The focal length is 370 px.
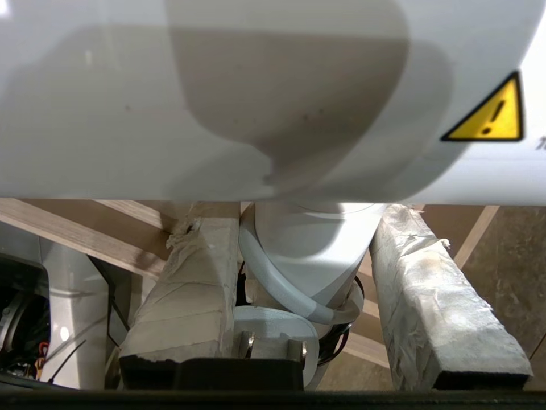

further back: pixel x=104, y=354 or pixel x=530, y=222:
pixel x=104, y=354
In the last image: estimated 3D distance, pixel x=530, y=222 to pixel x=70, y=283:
67.8cm
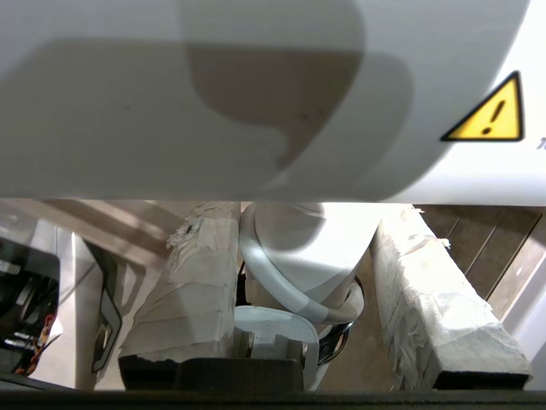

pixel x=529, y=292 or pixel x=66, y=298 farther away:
pixel x=66, y=298
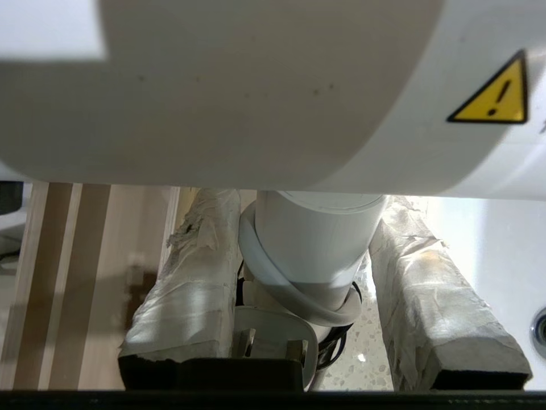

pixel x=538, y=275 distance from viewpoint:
36.2cm
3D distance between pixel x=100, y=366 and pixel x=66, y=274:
21.4cm
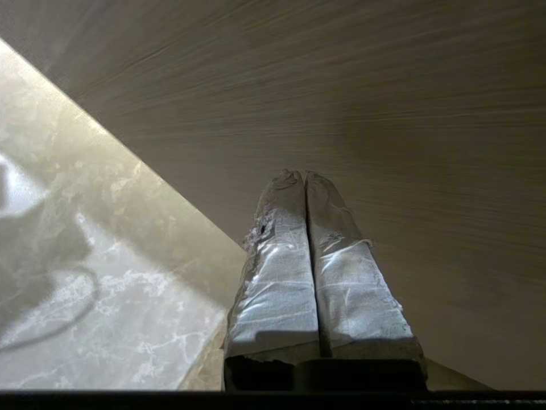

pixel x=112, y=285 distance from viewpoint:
44.3cm
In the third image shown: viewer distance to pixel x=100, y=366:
71.3cm
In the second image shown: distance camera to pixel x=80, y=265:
77.0cm
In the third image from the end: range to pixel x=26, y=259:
76.0cm
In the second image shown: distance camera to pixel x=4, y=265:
75.4cm
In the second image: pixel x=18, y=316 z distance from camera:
78.6cm
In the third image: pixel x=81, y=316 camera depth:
69.3cm
